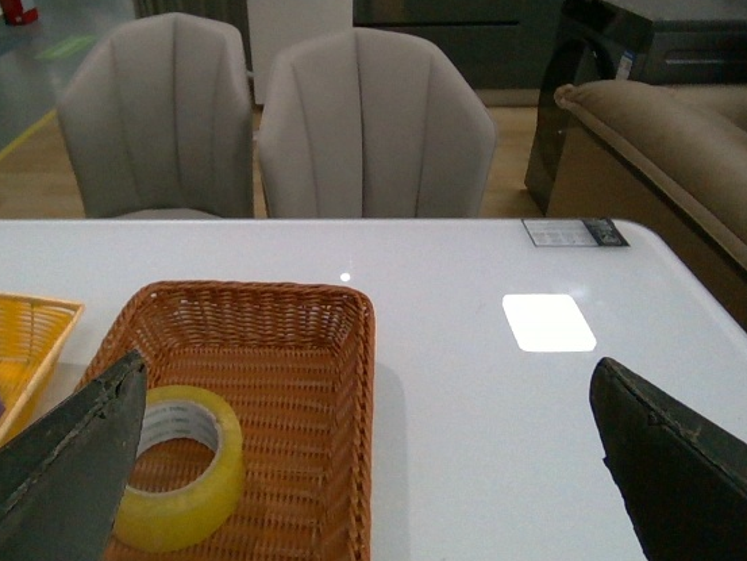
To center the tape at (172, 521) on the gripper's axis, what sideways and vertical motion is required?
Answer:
Move 11.2 cm left and 27.2 cm down.
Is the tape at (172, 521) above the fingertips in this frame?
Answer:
No.
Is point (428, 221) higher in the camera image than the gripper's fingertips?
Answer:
Yes.
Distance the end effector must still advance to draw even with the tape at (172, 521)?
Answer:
That'd be 14.7 cm.
